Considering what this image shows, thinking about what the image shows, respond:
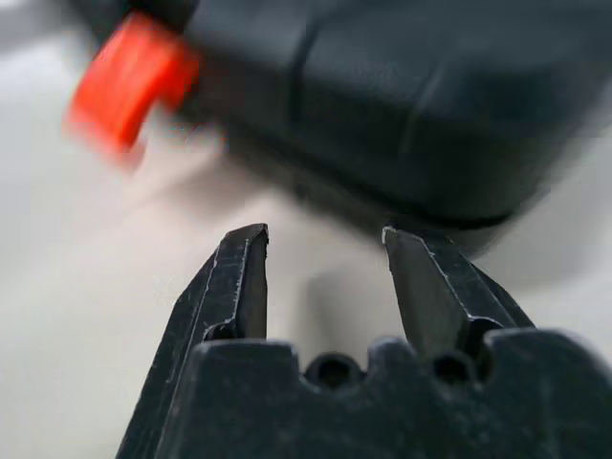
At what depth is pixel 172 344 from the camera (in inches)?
2.42

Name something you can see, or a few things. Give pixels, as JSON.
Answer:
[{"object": "case", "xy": [402, 96]}]

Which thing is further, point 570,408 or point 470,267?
point 470,267

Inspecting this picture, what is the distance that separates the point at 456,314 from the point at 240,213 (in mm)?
102

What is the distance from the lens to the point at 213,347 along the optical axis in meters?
0.06

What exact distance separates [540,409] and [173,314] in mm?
58

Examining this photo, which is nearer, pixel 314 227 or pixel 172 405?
pixel 172 405

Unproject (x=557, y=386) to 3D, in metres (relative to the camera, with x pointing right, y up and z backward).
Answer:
(0.035, -0.022, -0.051)

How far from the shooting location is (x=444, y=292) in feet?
0.23

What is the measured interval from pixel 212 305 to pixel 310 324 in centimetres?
5.6

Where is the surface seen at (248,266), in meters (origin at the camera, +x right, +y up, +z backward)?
(-0.011, -0.008, -0.076)

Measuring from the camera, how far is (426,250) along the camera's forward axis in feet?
0.27

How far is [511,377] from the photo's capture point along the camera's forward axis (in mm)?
53

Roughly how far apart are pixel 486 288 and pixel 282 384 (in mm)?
41

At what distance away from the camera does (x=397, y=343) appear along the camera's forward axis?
6.1 cm

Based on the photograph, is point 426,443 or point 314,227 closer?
point 426,443

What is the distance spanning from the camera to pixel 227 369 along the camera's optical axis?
0.06 m

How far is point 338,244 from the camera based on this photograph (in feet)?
0.45
